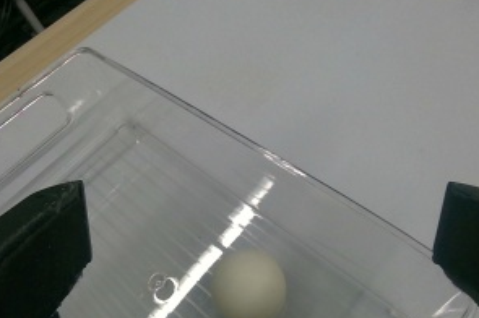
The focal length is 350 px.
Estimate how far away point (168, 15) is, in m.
0.374
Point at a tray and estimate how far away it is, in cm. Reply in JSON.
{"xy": [195, 197], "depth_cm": 25.1}
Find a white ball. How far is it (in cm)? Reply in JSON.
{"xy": [249, 281], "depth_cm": 17.9}
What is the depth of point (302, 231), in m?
0.227
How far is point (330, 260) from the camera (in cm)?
21.4
